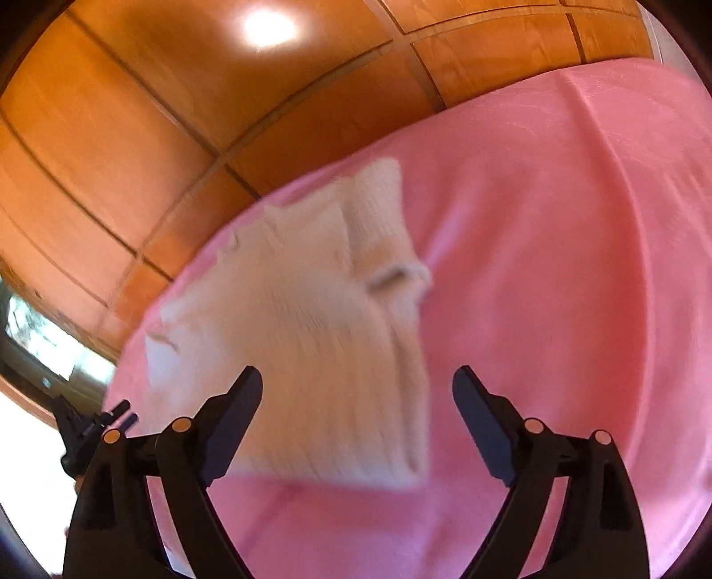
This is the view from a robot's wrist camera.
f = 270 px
**Question:** What depth would a depth sensor at the camera report for the pink blanket seen at 556,267? Give it in m.
**Answer:** 0.151 metres.

**Question:** Report the depth value at the surface at 491,248. Give it in m.
**Answer:** 0.190 metres.

**Question:** Depth reading at the surface at 195,165? Give it in m.
**Answer:** 0.419 metres.

**Question:** Which is farther from the spot the photo was taken from, the surface at 363,302 or the surface at 327,131?
**Answer:** The surface at 327,131.

**Question:** Distance of the surface at 509,155 from camera < 0.1 metres? Write 1 for yes and 0 for no.
**Answer:** 0

**Question:** Measure the straight-line distance from the surface at 491,248 to the pink blanket seen at 556,267. Give it in m.
**Answer:** 0.055 metres.

**Question:** What's the depth to the surface at 405,120? Give it in m.
**Answer:** 0.400 metres.

**Question:** Judging from the image, how far is the surface at 363,302 from the surface at 327,131? Give it in m.
**Answer:** 0.362 metres.

